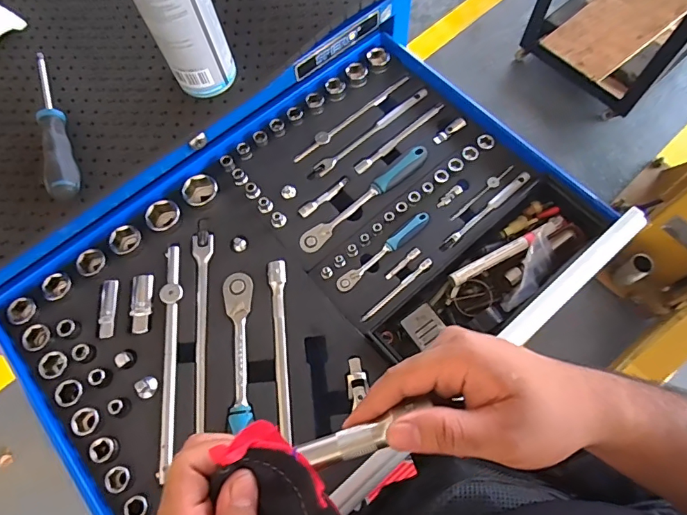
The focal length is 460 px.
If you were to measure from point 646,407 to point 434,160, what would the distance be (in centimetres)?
36.5

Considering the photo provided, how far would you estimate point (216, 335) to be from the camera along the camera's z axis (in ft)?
1.628

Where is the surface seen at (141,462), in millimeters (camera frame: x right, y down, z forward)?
(-194, 197, 443)

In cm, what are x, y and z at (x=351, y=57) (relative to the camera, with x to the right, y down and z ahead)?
(1.1, -27.2, 62.8)

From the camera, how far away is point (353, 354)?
0.480m

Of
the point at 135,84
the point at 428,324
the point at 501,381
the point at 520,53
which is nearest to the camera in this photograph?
the point at 501,381

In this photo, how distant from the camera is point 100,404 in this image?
1.525 ft

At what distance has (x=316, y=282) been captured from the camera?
513mm

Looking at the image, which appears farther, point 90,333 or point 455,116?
point 455,116

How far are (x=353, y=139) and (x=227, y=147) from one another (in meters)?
0.159

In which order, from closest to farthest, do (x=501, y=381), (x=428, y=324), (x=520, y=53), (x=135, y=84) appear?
(x=501, y=381) → (x=428, y=324) → (x=135, y=84) → (x=520, y=53)

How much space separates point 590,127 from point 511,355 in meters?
1.681

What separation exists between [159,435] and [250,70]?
1.324ft

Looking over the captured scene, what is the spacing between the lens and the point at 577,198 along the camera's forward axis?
0.524 m

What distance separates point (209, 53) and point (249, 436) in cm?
38.4

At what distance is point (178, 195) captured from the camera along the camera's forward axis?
54.9cm

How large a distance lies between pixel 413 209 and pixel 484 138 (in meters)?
0.131

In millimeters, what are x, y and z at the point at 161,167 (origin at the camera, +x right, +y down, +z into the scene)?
(-221, -110, 563)

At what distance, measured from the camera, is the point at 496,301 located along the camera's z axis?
0.511 meters

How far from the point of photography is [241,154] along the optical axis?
1.897 feet

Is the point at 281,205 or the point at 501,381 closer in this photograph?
the point at 501,381

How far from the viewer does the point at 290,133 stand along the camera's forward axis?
23.37 inches

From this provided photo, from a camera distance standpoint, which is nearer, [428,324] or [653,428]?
[653,428]
